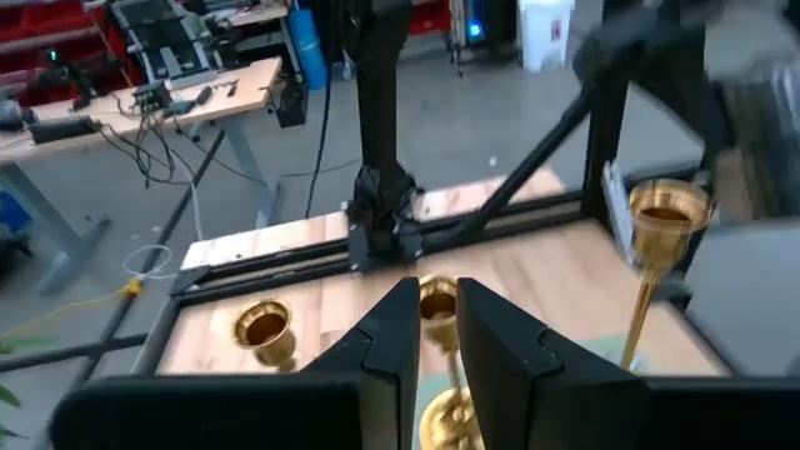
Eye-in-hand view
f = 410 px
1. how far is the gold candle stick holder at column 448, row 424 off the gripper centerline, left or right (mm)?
right 23
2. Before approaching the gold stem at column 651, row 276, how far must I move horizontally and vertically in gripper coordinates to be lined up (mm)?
right 116; down 38
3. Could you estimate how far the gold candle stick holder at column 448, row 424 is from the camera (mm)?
307
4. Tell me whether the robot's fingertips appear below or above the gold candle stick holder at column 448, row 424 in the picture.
above
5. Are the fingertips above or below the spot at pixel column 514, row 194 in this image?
below
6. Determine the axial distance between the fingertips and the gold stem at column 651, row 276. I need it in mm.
88
